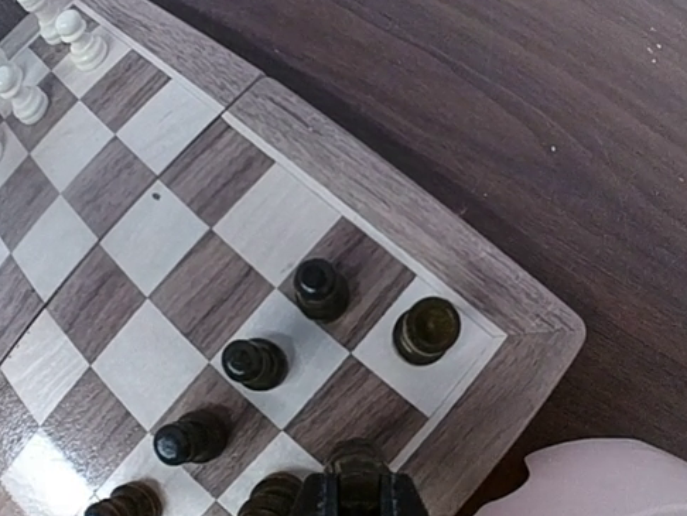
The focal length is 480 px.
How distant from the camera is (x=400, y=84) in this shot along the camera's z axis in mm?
191

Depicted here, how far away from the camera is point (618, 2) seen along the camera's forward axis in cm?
20.3

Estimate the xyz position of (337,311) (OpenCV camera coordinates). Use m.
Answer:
(-0.002, 0.015, 0.137)

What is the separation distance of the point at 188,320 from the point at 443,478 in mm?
90

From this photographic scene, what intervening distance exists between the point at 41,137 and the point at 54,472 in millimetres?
129

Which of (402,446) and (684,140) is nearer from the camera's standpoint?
(402,446)

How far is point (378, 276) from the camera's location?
14.4 centimetres

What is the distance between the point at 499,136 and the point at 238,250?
0.368ft

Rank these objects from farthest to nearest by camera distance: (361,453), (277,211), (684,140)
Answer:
(684,140)
(277,211)
(361,453)

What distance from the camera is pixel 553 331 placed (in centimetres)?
13.7

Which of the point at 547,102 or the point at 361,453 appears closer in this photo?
the point at 361,453

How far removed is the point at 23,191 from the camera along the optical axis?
0.522 feet

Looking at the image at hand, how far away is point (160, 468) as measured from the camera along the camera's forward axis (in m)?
0.131

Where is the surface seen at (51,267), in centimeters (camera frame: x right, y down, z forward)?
(-10.4, 0.4, 15.0)

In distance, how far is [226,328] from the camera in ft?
0.465

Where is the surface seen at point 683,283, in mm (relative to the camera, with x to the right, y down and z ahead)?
(139, 12, 162)

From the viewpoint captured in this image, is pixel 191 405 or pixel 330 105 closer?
pixel 191 405

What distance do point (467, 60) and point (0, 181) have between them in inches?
8.13

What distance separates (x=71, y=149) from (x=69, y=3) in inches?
3.63

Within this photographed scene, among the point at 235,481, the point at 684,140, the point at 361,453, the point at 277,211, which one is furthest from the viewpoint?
the point at 684,140

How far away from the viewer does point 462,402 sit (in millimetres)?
133

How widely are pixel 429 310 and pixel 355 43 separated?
0.139 m

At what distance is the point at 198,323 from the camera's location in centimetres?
14.3
